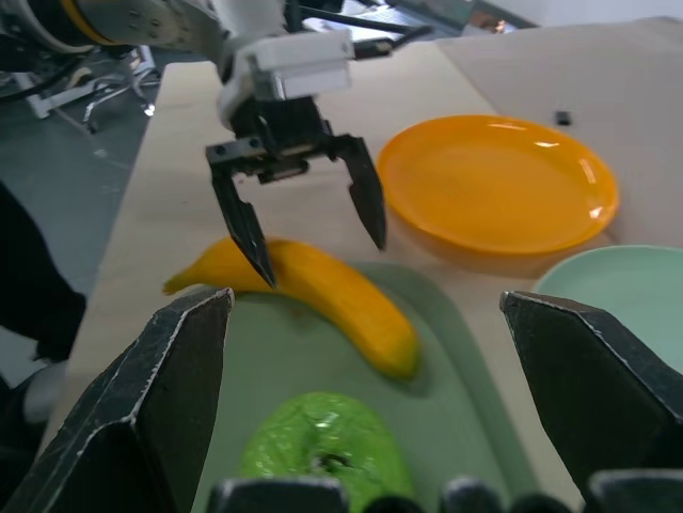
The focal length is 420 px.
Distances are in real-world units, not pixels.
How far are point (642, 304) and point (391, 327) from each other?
0.171 m

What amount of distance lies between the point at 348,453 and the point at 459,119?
1.182 feet

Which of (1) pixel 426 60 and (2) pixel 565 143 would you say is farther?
(1) pixel 426 60

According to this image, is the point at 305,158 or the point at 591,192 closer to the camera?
the point at 305,158

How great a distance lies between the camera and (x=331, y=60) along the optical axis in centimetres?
19.8

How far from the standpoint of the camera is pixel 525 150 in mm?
399

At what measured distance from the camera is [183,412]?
6.9 cm

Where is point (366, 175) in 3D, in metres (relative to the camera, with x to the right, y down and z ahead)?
(0.019, -0.051, 0.268)

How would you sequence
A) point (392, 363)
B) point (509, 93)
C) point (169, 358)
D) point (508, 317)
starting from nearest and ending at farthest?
1. point (169, 358)
2. point (508, 317)
3. point (392, 363)
4. point (509, 93)

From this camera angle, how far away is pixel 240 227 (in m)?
0.247

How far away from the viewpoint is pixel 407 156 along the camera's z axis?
15.42 inches

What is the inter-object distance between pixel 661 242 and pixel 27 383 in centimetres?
54.4

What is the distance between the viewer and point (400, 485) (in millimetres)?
156

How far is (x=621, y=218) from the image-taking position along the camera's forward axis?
0.339 metres

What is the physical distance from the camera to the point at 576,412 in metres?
0.075

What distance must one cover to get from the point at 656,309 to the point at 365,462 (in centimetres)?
22.7

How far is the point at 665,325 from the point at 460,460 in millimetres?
163

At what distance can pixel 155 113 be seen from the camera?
49.9 centimetres

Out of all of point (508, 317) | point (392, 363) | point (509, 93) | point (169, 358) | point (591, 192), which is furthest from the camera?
point (509, 93)

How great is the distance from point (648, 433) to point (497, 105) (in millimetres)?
488

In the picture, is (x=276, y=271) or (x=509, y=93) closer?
(x=276, y=271)

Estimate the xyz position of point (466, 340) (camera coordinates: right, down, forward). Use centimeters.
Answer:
(7.8, 5.1, 25.5)

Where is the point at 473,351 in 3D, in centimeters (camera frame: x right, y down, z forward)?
(8.1, 5.6, 25.0)
